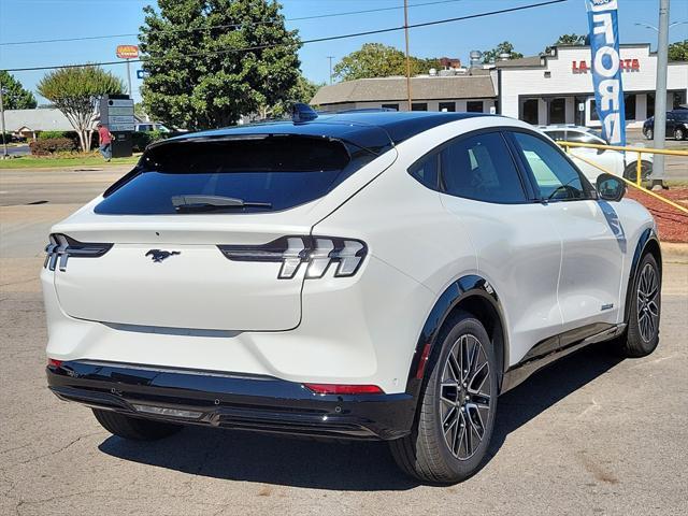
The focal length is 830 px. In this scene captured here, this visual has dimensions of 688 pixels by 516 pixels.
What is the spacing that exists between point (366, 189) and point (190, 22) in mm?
45951

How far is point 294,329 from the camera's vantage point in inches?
133

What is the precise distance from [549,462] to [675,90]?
62.7 metres

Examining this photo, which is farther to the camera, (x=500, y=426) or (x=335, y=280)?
(x=500, y=426)

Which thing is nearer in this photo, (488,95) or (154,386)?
(154,386)

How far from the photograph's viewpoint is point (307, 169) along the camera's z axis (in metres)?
3.76

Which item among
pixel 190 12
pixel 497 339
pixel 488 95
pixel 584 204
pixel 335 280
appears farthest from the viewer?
pixel 488 95

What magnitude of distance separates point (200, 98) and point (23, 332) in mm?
39592

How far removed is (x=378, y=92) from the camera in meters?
66.4

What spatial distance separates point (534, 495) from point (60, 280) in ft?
7.95

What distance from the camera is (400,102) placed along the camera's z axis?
6606 centimetres

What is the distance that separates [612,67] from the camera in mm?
16406

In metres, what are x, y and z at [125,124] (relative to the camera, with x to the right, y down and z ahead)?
(-12.16, -7.44, 46.22)

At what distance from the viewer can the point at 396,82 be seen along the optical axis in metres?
67.2

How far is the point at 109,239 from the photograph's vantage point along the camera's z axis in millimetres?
3725

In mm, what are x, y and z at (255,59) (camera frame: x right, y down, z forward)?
(-4918, -10999, 46125)

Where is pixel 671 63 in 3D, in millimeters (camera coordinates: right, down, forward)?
(23637, -14011, 60062)

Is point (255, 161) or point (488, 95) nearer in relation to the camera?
point (255, 161)

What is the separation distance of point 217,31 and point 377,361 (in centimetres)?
4650

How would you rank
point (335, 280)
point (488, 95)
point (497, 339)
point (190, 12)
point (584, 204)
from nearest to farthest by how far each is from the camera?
1. point (335, 280)
2. point (497, 339)
3. point (584, 204)
4. point (190, 12)
5. point (488, 95)

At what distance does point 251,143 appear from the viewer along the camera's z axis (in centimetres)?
397

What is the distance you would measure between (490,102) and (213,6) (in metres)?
25.6

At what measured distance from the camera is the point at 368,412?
338 centimetres
